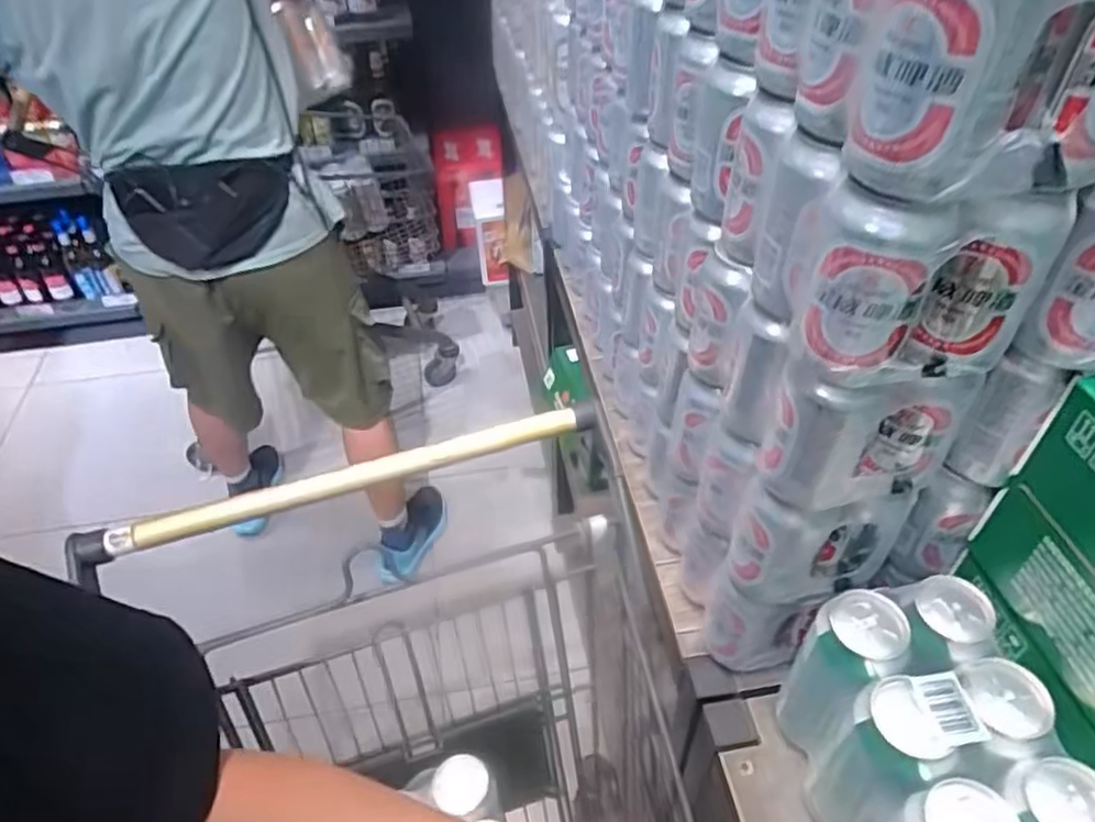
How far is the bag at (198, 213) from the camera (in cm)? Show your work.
Edge pixels: (103, 178), (293, 166)
Physical span ≈ 29.3 cm
Span in pixels = √((293 - 103)² + (178 - 166)²) = 190 px
Focal length ≈ 730 px
Distance = focal length · physical span / span in pixels = 730 · 29.3 / 190 = 112.6 cm
